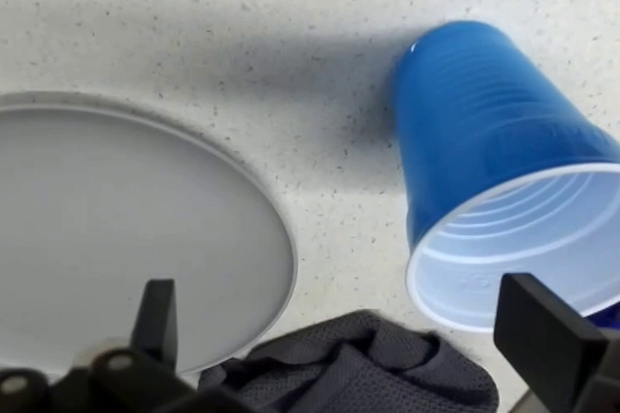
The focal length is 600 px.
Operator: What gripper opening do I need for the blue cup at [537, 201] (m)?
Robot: 0.116 m
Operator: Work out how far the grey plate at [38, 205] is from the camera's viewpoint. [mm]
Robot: 342 mm
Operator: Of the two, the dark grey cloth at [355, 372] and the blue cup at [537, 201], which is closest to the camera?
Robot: The blue cup
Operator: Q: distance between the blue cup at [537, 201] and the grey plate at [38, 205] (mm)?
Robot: 255 mm
